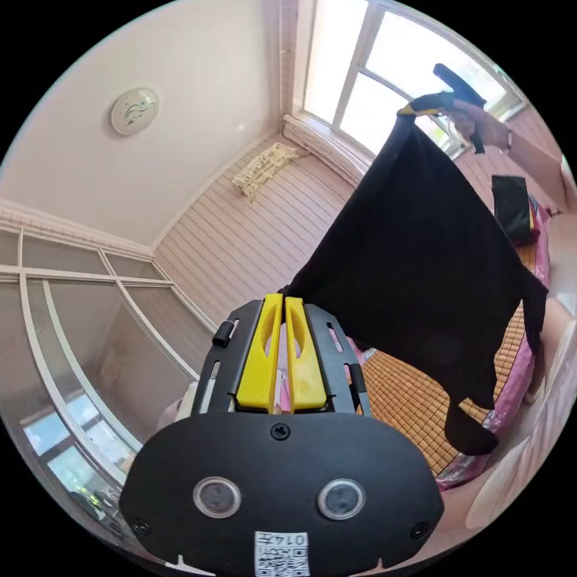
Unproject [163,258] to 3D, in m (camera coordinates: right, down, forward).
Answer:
(-2.303, -0.567, 2.718)

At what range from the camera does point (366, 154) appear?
219.0 centimetres

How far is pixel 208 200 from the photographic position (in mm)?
2692

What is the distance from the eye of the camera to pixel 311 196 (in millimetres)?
2691

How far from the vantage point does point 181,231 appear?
8.887 feet

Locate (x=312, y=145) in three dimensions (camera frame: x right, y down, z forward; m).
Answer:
(0.424, -2.511, 2.475)

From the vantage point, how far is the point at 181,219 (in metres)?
2.697

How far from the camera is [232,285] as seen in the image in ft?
8.916

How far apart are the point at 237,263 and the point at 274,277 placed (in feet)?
2.124

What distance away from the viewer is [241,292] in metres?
2.716

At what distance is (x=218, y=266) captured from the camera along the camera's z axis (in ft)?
8.917

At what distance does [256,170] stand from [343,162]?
1424 mm

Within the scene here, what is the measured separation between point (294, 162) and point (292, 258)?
5.818ft

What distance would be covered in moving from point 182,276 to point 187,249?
47.5cm

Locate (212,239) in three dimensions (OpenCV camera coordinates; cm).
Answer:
(-127.1, -83.0, 271.5)

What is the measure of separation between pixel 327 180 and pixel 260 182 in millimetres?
1151

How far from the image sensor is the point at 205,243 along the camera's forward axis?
8.908 feet

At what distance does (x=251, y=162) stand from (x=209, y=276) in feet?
6.666
